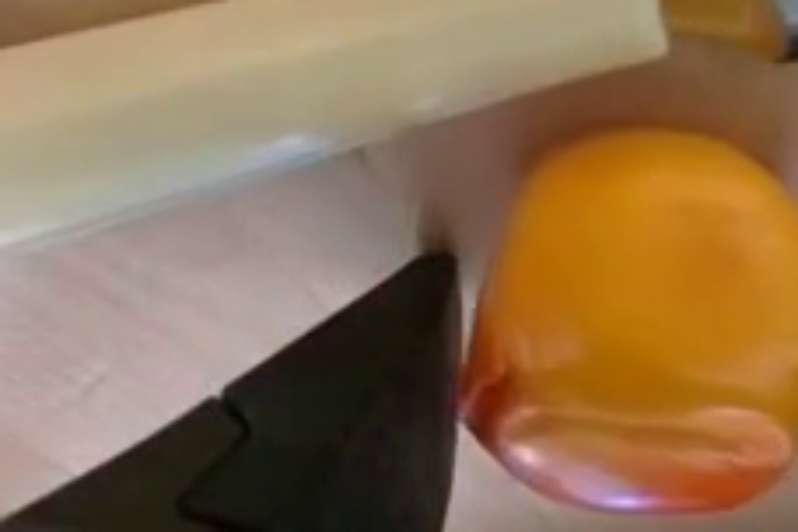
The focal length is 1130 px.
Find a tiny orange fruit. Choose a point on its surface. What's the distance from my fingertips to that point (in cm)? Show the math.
Where the fingertips would meet: pixel (674, 301), depth ≈ 10.9 cm
Tiny orange fruit: pixel (649, 320), depth ≈ 8.7 cm
Forward = object depth − fingertip depth = 8.7 − 10.9 = -2.2 cm
Right of the fingertips ≈ -0.4 cm
Down from the fingertips ≈ -0.2 cm
Total distance = √(forward² + right² + down²) = √((-2.2)² + (-0.4)² + (-0.2)²) = 2.2 cm
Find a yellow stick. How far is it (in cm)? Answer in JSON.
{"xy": [40, 152], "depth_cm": 7.9}
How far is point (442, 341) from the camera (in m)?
0.092
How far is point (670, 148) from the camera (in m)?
0.089
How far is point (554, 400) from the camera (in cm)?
8.8
